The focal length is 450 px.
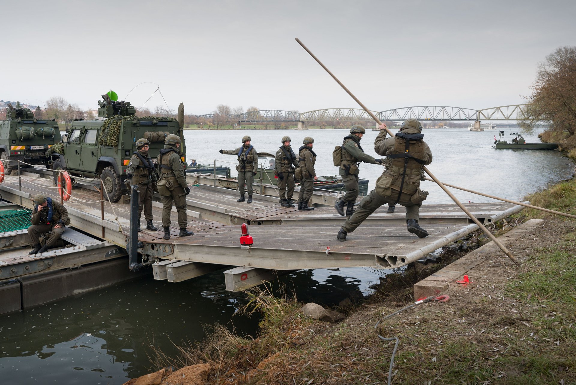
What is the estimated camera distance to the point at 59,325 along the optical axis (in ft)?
25.7

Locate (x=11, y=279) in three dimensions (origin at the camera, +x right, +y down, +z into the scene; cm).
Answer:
(-520, 164, 851)

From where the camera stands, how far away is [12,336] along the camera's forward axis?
7.44 metres

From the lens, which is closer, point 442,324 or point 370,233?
point 442,324

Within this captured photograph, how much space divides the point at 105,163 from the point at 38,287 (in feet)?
14.5

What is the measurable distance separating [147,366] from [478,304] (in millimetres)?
4588

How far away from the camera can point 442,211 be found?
355 inches

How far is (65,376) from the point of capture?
20.4 ft

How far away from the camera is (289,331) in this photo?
5430mm

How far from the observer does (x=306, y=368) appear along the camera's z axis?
419 centimetres

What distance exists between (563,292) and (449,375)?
2.13m

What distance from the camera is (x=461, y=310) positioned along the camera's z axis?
475 centimetres

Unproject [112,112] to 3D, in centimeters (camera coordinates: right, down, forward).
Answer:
(-510, -233, 1313)

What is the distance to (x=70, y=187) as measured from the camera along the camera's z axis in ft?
35.6

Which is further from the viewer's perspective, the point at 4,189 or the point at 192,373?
the point at 4,189

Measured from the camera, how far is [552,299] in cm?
480

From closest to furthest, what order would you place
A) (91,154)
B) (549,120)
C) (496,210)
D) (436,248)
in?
(436,248)
(496,210)
(91,154)
(549,120)

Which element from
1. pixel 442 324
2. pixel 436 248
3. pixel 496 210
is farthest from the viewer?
pixel 496 210

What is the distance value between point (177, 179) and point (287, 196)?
4.58 metres

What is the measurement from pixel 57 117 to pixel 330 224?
15.9m

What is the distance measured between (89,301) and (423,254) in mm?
6667

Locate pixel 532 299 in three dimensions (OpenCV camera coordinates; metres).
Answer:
(2.63, 1.15, 4.85)

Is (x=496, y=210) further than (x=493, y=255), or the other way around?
(x=496, y=210)
